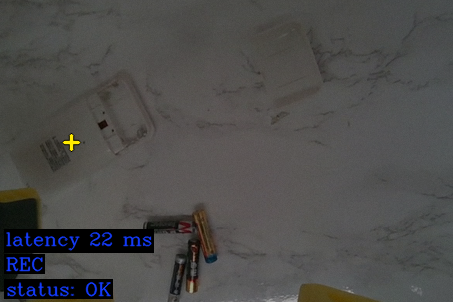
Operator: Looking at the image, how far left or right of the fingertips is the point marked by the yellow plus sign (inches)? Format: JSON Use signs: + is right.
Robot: {"right_in": -4}
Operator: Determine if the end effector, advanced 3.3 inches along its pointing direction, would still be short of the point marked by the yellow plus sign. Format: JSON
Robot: {"value": true}
